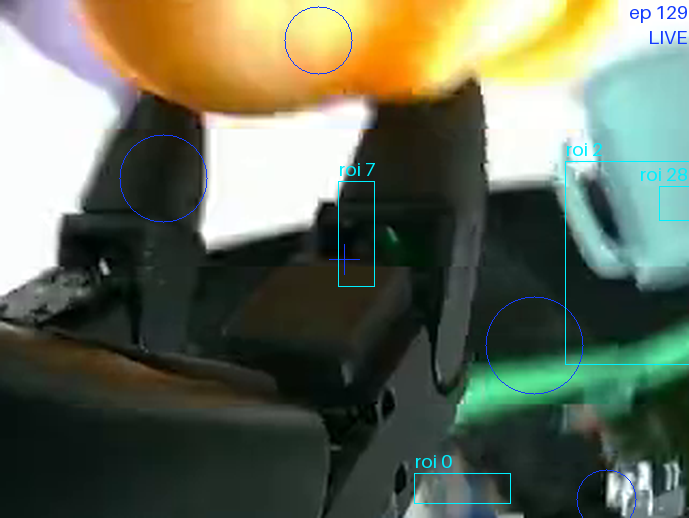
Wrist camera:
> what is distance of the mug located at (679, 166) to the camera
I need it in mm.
About 375 mm.
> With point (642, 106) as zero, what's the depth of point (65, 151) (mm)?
About -59 mm.
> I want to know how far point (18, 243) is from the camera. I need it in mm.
About 403 mm.
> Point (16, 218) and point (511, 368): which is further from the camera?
Point (511, 368).
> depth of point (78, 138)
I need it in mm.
About 316 mm.
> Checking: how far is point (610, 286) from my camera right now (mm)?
About 906 mm.
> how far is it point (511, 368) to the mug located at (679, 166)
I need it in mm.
About 520 mm.
